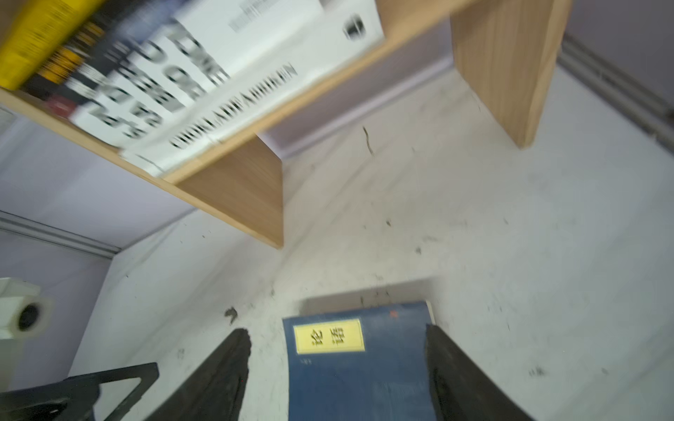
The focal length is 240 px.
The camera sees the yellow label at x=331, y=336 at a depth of 0.286 m.
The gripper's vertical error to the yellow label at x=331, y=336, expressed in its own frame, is 0.175 m down.
